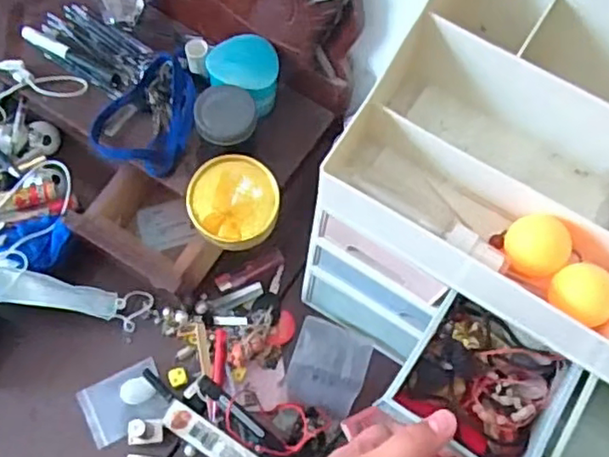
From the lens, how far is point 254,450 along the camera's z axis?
1.956 feet

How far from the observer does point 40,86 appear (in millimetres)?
629

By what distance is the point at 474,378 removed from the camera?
0.43m

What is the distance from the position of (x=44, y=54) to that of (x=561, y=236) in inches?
20.70

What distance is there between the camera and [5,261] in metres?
0.62

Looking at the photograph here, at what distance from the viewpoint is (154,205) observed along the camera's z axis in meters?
0.69

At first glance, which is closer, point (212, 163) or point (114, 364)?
point (212, 163)

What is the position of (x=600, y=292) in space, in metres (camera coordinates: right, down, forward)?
(0.175, 0.038, 0.380)

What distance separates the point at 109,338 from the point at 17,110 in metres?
0.28

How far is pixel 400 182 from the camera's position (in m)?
0.43

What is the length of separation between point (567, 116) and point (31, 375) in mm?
543

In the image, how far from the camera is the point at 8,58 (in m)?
0.65

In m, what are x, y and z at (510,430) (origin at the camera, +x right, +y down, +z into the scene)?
(0.133, 0.130, 0.412)

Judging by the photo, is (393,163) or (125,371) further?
(125,371)

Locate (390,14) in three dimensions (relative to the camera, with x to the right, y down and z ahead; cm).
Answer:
(7.2, -18.1, 53.6)

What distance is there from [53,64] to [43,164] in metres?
0.11

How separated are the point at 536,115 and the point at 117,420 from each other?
46.8 centimetres

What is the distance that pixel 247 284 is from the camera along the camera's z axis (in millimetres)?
673

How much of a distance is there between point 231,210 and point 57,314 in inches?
8.59

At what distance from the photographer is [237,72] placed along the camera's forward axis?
1.960 ft

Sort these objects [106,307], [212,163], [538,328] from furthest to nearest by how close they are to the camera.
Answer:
[106,307] → [212,163] → [538,328]

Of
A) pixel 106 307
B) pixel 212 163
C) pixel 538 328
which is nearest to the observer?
pixel 538 328

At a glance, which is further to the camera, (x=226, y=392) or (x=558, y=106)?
(x=226, y=392)
